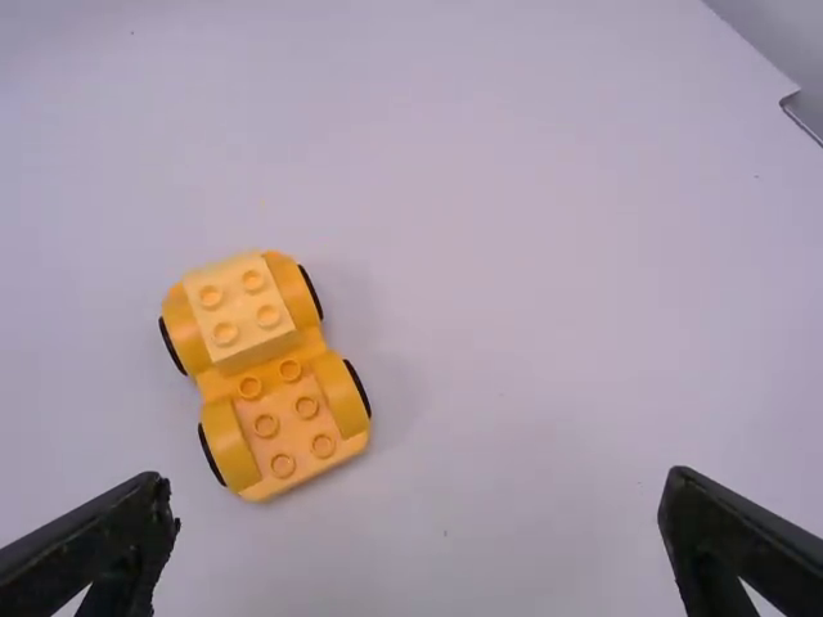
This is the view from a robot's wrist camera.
| the part-built yellow taxi at (268, 388) longest visible dimension | 8.8 cm |
| the part-built yellow taxi at (268, 388) physical width | 5.1 cm |
| the part-built yellow taxi at (268, 388) range from camera | 19.2 cm |
